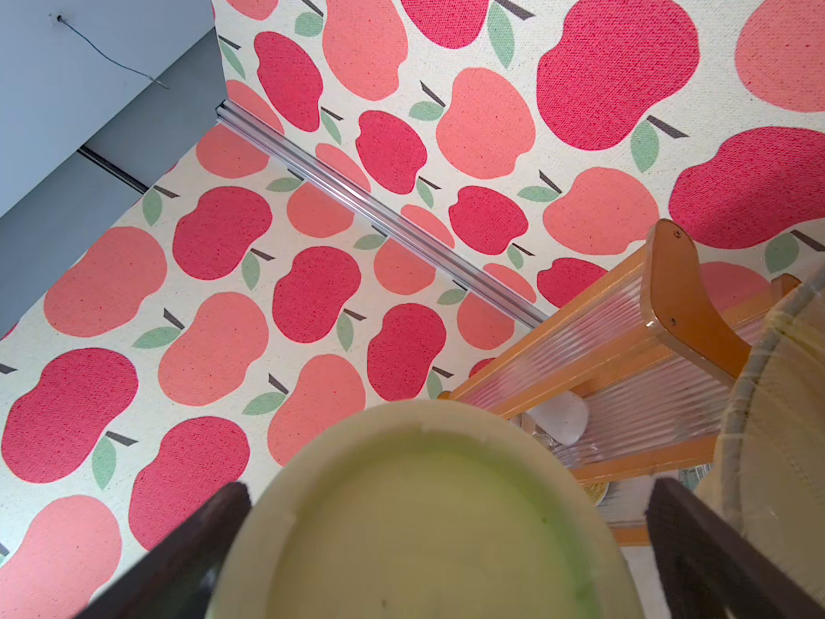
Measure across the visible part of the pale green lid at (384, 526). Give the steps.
Real size ≈ 7.3 cm
Edge pixels: (242, 526), (608, 526)
Size in the image = 608 − 242 = 366 px
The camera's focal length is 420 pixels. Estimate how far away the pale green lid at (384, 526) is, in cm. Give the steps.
Depth = focal length × real size ÷ size in the image = 420 × 7.3 ÷ 366 = 8.4 cm
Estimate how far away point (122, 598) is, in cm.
6.2
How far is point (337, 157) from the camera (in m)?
0.832
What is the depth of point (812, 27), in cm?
33.2
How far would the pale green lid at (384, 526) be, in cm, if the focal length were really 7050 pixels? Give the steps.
Depth = focal length × real size ÷ size in the image = 7050 × 7.3 ÷ 366 = 140.6 cm
